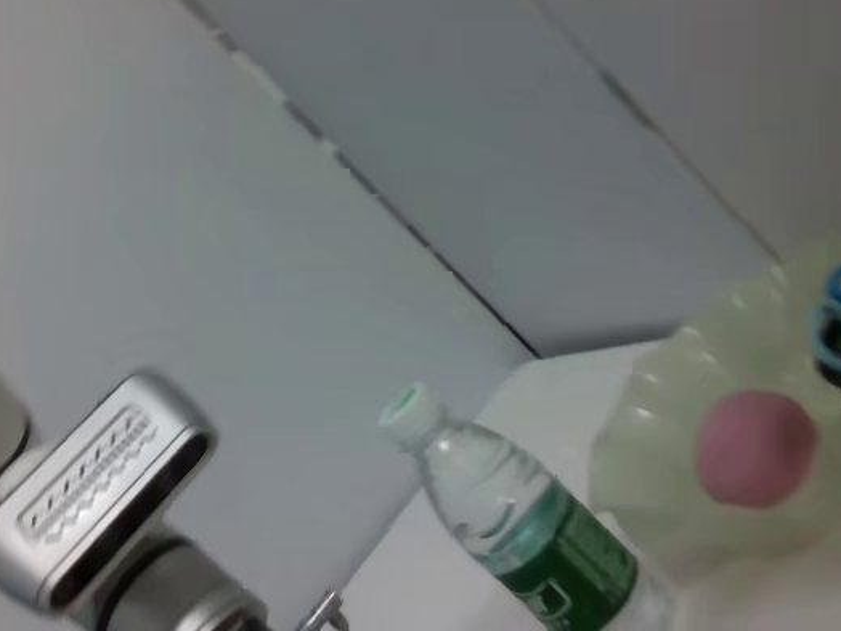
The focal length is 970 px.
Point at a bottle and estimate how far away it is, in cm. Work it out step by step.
Location: (527, 537)
Opposite edges: (465, 551), (545, 469)
Apparent size = sqrt((545 - 465)**2 + (551 - 469)**2) = 115 px
True size ~ 5.8 cm
Distance from the camera = focal length * true size / apparent size = 970 * 5.8 / 115 = 48.9 cm
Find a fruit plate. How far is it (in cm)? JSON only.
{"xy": [671, 408], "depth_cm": 59.4}
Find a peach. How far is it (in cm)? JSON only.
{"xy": [755, 447], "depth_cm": 48.9}
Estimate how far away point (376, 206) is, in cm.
97.2
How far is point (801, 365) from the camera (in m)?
0.577
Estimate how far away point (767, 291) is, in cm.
59.2
